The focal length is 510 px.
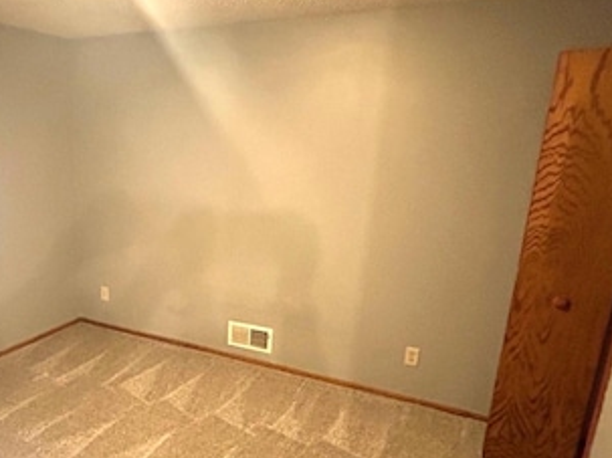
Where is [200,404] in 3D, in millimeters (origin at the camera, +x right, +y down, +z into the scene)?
(-623, 1030, 2806)

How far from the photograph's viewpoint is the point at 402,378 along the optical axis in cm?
319

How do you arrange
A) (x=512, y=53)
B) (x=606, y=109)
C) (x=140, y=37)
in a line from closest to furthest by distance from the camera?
1. (x=606, y=109)
2. (x=512, y=53)
3. (x=140, y=37)

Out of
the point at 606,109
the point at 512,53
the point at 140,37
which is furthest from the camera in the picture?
the point at 140,37

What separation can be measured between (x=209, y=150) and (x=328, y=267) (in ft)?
3.54

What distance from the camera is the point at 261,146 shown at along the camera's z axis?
10.6ft

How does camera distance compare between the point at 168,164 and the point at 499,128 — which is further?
the point at 168,164

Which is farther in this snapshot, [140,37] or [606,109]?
[140,37]

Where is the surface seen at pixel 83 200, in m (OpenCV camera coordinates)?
(-1.74, -0.22, 3.68)

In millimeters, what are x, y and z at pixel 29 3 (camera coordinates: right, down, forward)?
(-1478, -1201, 2539)

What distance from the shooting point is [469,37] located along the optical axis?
114 inches

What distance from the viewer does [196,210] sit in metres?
3.44

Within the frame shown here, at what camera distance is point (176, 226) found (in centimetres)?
351

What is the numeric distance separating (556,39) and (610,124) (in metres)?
0.64

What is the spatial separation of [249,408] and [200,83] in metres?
2.06

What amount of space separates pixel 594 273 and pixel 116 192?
2.85 metres

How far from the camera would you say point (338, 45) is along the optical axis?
305 cm

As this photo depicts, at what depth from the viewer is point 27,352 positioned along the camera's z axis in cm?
319

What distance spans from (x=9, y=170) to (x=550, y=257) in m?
3.08

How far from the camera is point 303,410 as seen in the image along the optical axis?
291 centimetres

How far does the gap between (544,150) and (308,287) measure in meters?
1.42

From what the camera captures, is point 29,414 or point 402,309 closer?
point 29,414

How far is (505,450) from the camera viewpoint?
104 inches
